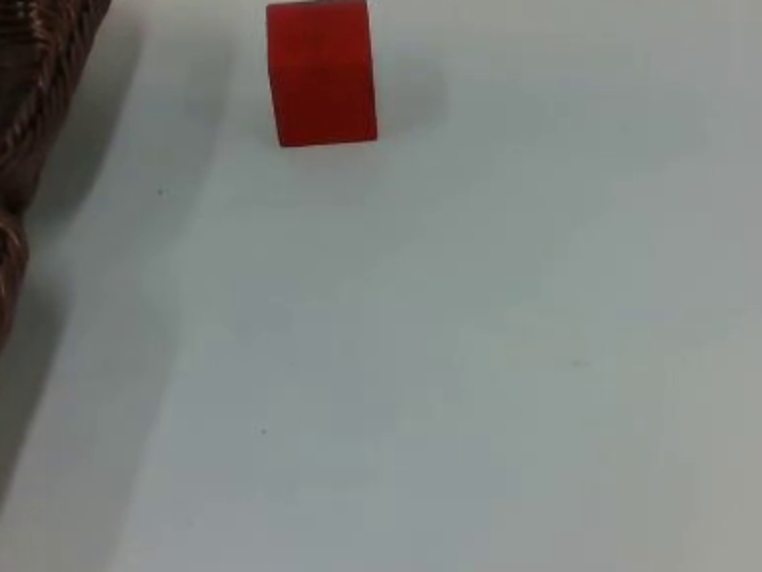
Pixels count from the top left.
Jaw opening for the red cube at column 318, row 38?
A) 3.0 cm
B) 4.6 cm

B

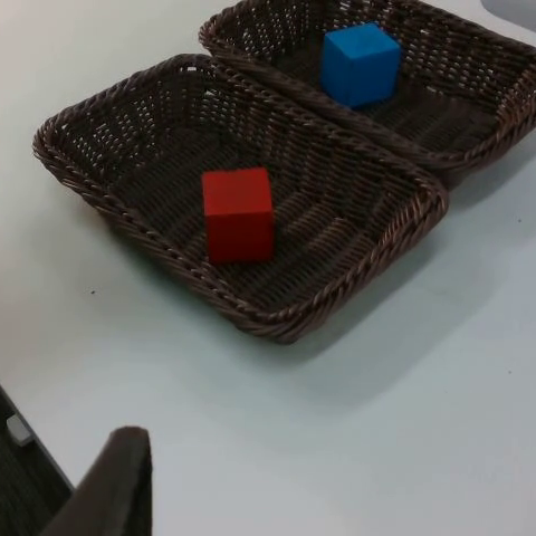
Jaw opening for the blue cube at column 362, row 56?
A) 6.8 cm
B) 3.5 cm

A

